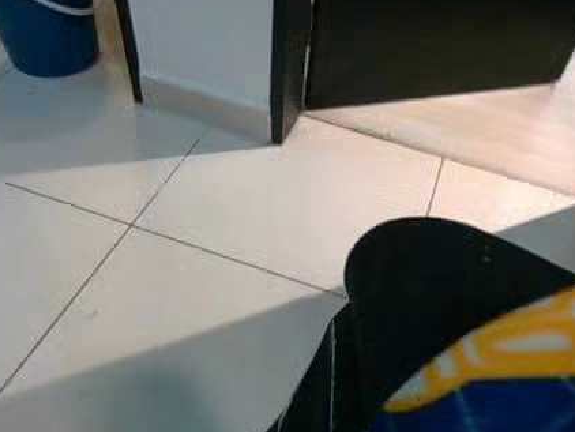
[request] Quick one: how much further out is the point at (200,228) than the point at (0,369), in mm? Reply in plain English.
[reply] Relative to the point at (0,369), the point at (200,228) is further back by 196mm.
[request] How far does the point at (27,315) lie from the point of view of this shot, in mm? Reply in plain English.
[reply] The picture puts the point at (27,315) at a depth of 976mm.
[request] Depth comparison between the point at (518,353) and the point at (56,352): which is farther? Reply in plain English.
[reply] In terms of distance to the camera, between the point at (518,353) and the point at (56,352) the larger belongs to the point at (56,352).
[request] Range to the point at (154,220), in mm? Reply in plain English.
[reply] From the viewpoint of this photo, the point at (154,220) is 1121mm away.
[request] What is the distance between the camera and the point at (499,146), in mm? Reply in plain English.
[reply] The estimated depth of the point at (499,146) from the camera is 1280mm.
